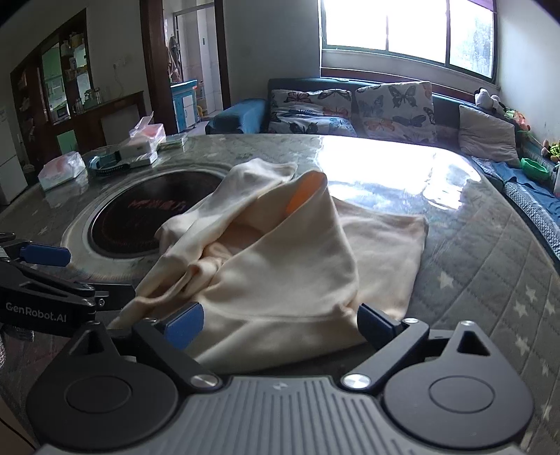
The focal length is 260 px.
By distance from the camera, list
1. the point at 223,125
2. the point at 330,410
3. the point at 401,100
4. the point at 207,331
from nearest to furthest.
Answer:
the point at 330,410
the point at 207,331
the point at 223,125
the point at 401,100

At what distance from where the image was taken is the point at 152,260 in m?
0.267

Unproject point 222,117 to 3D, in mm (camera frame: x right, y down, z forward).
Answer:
(-335, -725, 1350)

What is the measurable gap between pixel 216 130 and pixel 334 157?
1114mm

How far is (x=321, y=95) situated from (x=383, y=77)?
780 millimetres

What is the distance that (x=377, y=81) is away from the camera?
1.843 meters

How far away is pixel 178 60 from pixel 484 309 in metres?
4.465

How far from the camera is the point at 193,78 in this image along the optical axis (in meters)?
3.555

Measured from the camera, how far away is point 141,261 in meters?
0.266

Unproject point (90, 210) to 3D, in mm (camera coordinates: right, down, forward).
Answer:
(-343, -59, 373)

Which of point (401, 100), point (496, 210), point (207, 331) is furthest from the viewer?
point (401, 100)

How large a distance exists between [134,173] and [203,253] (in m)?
0.384

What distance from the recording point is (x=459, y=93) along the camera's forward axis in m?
1.720

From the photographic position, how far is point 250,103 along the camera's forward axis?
1680 mm

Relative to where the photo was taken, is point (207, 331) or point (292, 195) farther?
point (292, 195)

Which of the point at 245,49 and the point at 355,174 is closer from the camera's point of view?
the point at 355,174

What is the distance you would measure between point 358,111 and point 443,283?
1849 mm

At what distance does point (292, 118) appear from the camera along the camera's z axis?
64.24 inches

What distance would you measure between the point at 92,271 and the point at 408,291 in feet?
1.125

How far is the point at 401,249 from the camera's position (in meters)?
0.250

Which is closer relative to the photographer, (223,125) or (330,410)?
(330,410)

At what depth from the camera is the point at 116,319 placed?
0.153 metres

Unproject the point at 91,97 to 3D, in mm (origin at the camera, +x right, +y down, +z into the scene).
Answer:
(-1990, -1534, 1853)
